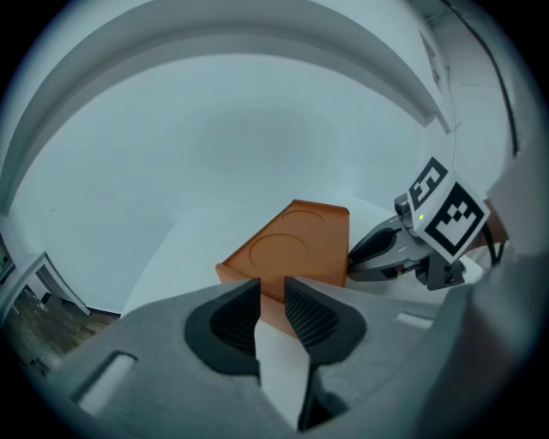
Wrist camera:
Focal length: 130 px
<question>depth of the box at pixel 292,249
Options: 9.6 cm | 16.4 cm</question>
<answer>16.4 cm</answer>
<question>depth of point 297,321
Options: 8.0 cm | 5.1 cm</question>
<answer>8.0 cm</answer>
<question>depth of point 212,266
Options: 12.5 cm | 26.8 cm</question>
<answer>26.8 cm</answer>
